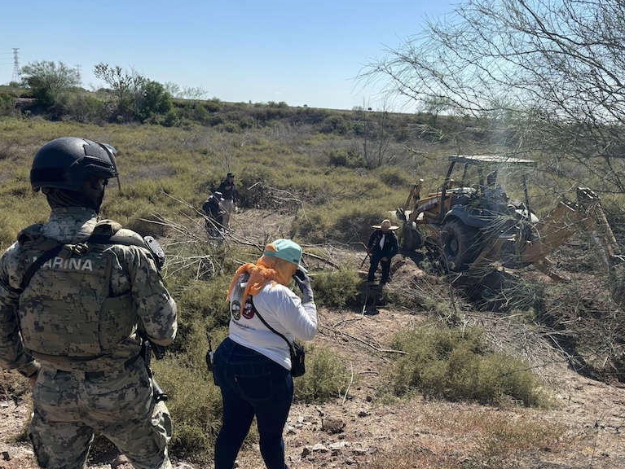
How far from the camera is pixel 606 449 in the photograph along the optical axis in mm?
3599

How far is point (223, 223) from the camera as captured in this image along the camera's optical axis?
381 inches

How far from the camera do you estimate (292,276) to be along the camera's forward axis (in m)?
2.80

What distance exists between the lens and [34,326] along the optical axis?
80.7 inches

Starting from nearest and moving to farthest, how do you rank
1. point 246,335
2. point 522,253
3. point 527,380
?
point 246,335 → point 522,253 → point 527,380

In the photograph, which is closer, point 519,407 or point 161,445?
point 161,445

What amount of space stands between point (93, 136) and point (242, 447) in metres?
24.5

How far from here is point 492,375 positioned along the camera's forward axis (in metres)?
4.95

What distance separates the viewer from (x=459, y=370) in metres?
5.15

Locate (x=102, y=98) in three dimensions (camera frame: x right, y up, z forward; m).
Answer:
(-16.48, 10.65, 39.07)

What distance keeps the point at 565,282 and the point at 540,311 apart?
51cm

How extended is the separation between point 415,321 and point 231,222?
20.2 feet

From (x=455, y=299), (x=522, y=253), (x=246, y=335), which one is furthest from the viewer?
(x=455, y=299)

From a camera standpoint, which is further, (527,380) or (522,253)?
(527,380)

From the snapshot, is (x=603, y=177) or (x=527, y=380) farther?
(x=527, y=380)

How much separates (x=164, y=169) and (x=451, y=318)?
43.0 ft

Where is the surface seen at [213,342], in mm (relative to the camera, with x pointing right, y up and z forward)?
(-1061, -1162, 5370)

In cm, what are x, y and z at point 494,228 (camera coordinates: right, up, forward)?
(138, 5, 373)

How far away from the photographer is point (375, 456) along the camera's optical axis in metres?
3.49

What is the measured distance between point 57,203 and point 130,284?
46 centimetres

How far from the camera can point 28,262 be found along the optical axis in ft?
6.67

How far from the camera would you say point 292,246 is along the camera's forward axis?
2.68m

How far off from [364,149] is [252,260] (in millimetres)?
14818
